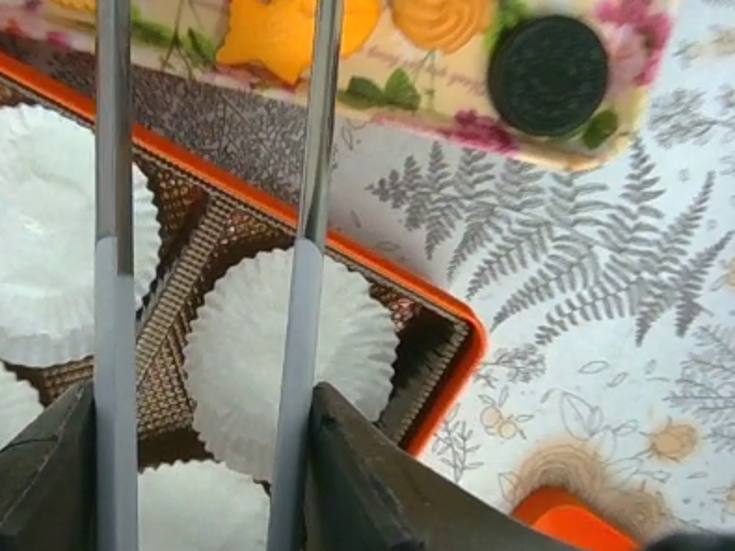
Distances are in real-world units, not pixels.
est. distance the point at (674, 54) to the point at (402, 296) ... 15 centimetres
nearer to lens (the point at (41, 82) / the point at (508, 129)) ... The point at (41, 82)
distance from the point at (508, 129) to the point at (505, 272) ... 6 centimetres
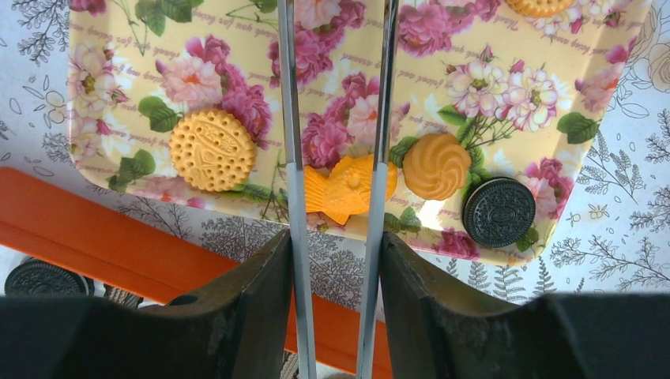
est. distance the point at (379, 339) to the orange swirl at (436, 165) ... 12 centimetres
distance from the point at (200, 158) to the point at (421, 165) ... 13 centimetres
